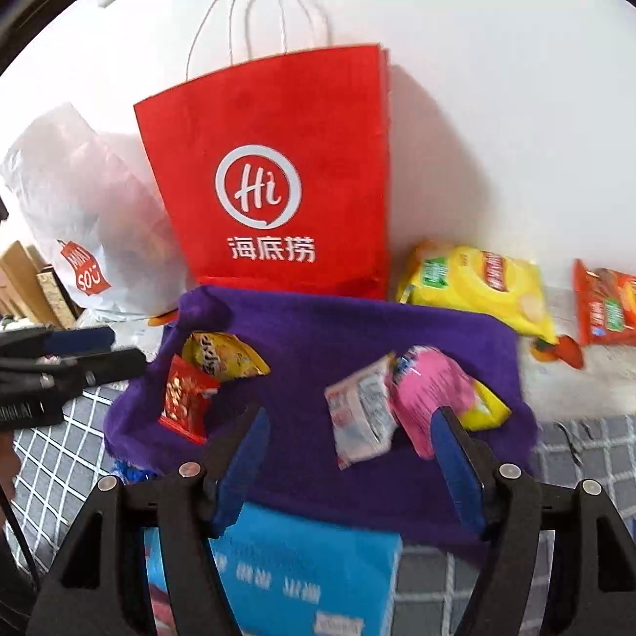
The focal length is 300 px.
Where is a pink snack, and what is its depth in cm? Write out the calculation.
Location: (429, 380)
Endpoints: (401, 425), (454, 360)
Apparent size = sqrt((454 - 401)^2 + (425 - 360)^2) = 84 px
Actual size: about 6.2 cm
Depth = focal length * actual size / apparent size = 300 * 6.2 / 84 = 22.1 cm
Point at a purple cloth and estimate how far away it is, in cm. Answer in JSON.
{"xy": [312, 341], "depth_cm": 30.7}
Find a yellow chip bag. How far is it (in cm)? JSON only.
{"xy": [467, 279], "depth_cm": 30.6}
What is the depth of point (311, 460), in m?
0.226
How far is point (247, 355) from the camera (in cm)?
28.2
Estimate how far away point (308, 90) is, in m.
0.162
